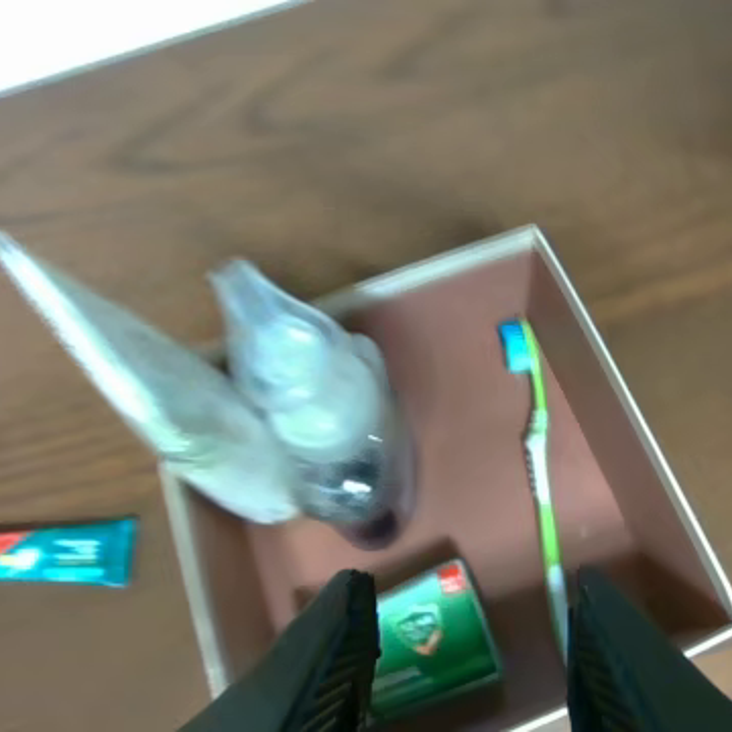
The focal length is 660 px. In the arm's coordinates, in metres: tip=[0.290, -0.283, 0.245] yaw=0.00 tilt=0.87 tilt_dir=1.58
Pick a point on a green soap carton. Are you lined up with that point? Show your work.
Green soap carton: at (440, 631)
Going straight down, the gripper lands at: (459, 641)
Gap right in the picture ≈ -0.009 m
Gap up in the picture ≈ 0.004 m
Picture right, in the arm's axes = (cos(yaw), sin(yaw)) = (cos(0.00), sin(0.00)) = (1.000, 0.000)
Picture up, in the arm's axes = (-sin(yaw), cos(yaw)) = (0.000, 1.000)
Move = gap right · picture right + gap up · picture up = -0.009 · (1.000, 0.000) + 0.004 · (0.000, 1.000) = (-0.009, 0.004) m
Goal = tip + move = (0.290, -0.283) + (-0.009, 0.004) = (0.281, -0.279) m
Length of the move = √((-0.009)² + 0.004²) = 0.010 m
Lined up (within 0.02 m)? 0.010 < 0.02, so yes
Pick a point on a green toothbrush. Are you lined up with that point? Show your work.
Green toothbrush: at (541, 489)
Going straight down, the gripper lands at: (459, 641)
Gap right in the picture ≈ 0.043 m
Gap up in the picture ≈ 0.076 m
Picture right, in the arm's axes = (cos(yaw), sin(yaw)) = (cos(0.00), sin(0.00)) = (1.000, 0.000)
Picture up, in the arm's axes = (-sin(yaw), cos(yaw)) = (0.000, 1.000)
Move = gap right · picture right + gap up · picture up = 0.043 · (1.000, 0.000) + 0.076 · (0.000, 1.000) = (0.043, 0.076) m
Goal = tip + move = (0.290, -0.283) + (0.043, 0.076) = (0.333, -0.207) m
Length of the move = √(0.043² + 0.076²) = 0.087 m
Lined up (within 0.02 m)? 0.087 ≥ 0.02, so no
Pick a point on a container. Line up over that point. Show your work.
Container: at (454, 387)
Going straight down, the gripper lands at: (459, 641)
Gap right in the picture ≈ -0.004 m
Gap up in the picture ≈ 0.135 m
Picture right, in the arm's axes = (cos(yaw), sin(yaw)) = (cos(0.00), sin(0.00)) = (1.000, 0.000)
Picture up, in the arm's axes = (-sin(yaw), cos(yaw)) = (0.000, 1.000)
Move = gap right · picture right + gap up · picture up = -0.004 · (1.000, 0.000) + 0.135 · (0.000, 1.000) = (-0.004, 0.135) m
Goal = tip + move = (0.290, -0.283) + (-0.004, 0.135) = (0.286, -0.148) m
Length of the move = √((-0.004)² + 0.135²) = 0.135 m
Lined up before moving (within 0.02 m)? 0.135 ≥ 0.02, so no
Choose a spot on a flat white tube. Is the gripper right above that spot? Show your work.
Flat white tube: at (104, 356)
Going straight down, the gripper lands at: (459, 641)
Gap right in the picture ≈ -0.097 m
Gap up in the picture ≈ 0.067 m
Picture right, in the arm's axes = (cos(yaw), sin(yaw)) = (cos(0.00), sin(0.00)) = (1.000, 0.000)
Picture up, in the arm's axes = (-sin(yaw), cos(yaw)) = (0.000, 1.000)
Move = gap right · picture right + gap up · picture up = -0.097 · (1.000, 0.000) + 0.067 · (0.000, 1.000) = (-0.097, 0.067) m
Goal = tip + move = (0.290, -0.283) + (-0.097, 0.067) = (0.193, -0.216) m
Length of the move = √((-0.097)² + 0.067²) = 0.118 m
Lined up (within 0.02 m)? 0.118 ≥ 0.02, so no
